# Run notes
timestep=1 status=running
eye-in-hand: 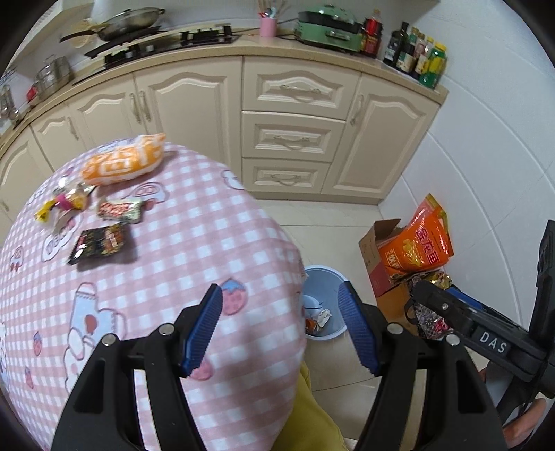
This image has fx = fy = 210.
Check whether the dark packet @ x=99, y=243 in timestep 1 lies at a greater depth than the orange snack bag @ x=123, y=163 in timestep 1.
No.
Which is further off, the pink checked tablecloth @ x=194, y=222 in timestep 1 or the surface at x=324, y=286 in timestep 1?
The surface at x=324, y=286 in timestep 1.
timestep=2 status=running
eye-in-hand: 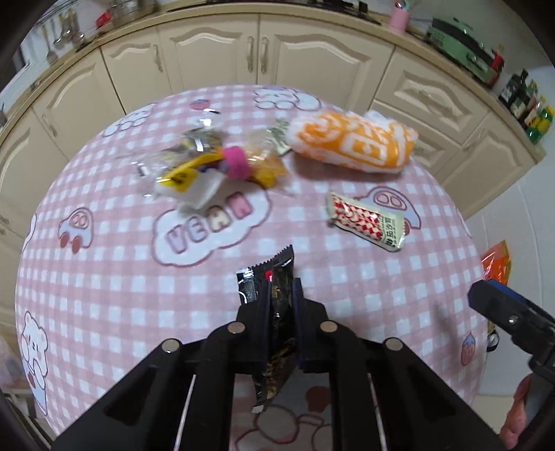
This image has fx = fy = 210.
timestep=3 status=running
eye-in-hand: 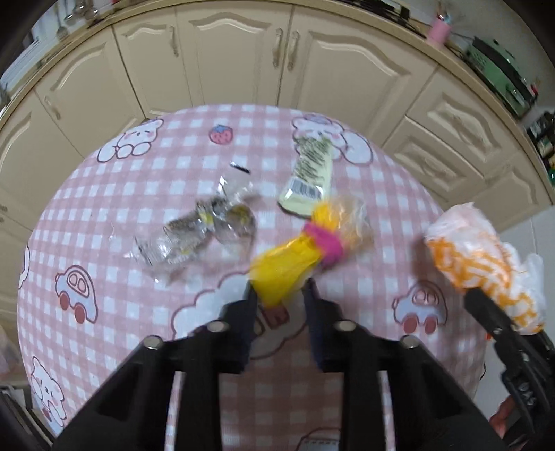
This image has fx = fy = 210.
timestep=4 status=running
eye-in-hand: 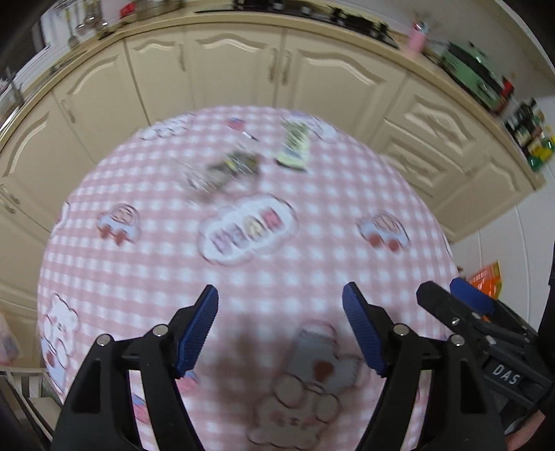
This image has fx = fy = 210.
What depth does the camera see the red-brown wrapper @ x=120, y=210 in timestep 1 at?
About 0.194 m.
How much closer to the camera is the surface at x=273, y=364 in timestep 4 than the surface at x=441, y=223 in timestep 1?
0.533 m.
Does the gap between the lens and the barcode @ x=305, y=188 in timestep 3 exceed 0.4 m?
No.
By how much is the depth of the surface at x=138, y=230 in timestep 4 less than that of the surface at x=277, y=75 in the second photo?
0.394 m.
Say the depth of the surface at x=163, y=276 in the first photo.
About 0.173 m.
